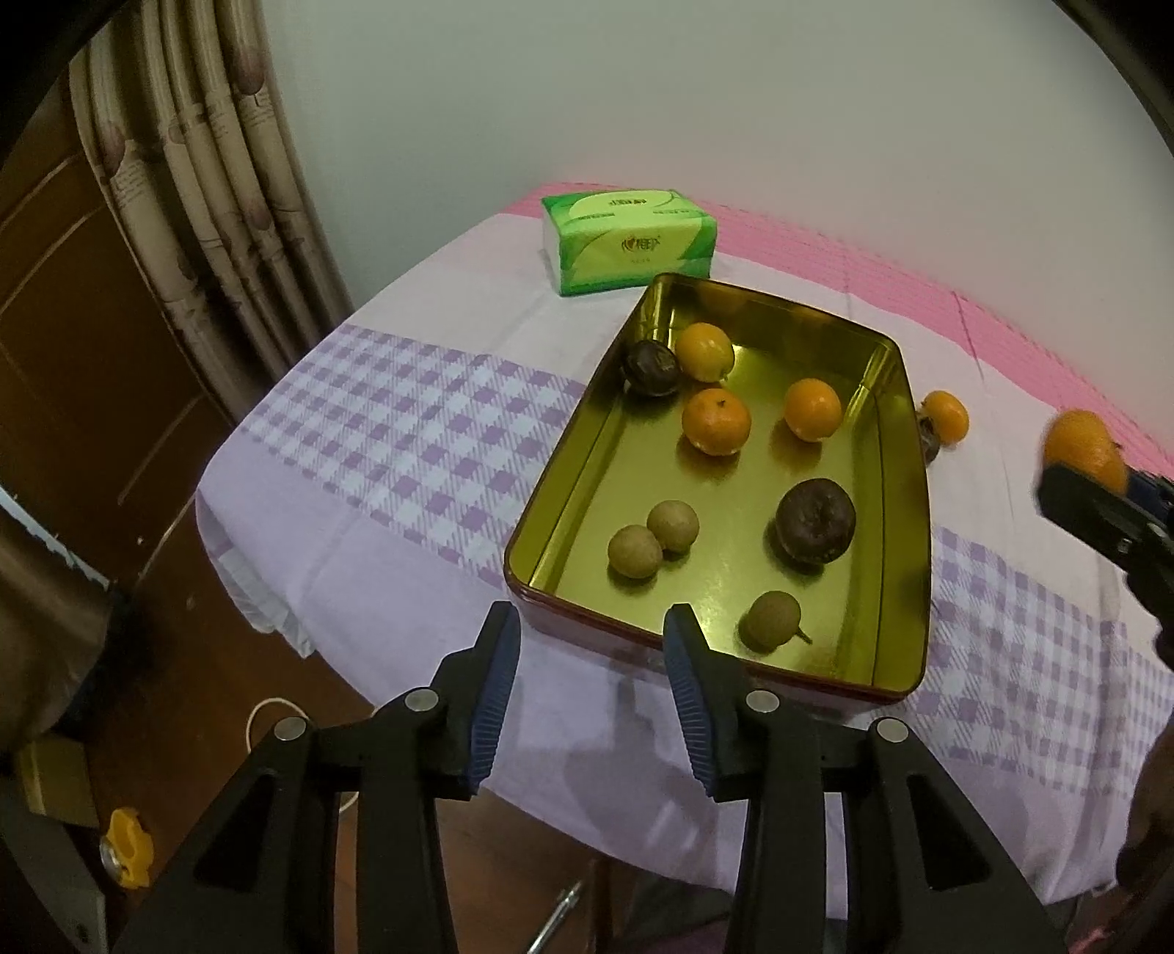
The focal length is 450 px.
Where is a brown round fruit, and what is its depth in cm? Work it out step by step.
Location: (633, 551)
Edge pixels: (607, 552), (661, 552)
Span in the image = 661 - 607 = 54 px
Physical span: about 2.4 cm
Depth = focal length * physical span / span in the image = 450 * 2.4 / 54 = 20.0 cm
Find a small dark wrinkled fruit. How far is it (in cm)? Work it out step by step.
Location: (650, 365)
Edge pixels: (642, 340), (660, 396)
Span in the image = sqrt((660 - 642)^2 + (396 - 340)^2) = 59 px
Physical span: about 3.6 cm
Depth = focal length * physical span / span in the image = 450 * 3.6 / 59 = 27.5 cm
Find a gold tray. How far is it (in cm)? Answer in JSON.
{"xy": [621, 455], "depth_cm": 24.9}
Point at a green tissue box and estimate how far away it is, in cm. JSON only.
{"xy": [605, 240], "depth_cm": 30.5}
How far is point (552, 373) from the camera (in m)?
0.288
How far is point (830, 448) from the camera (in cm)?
24.8
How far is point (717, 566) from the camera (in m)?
0.211
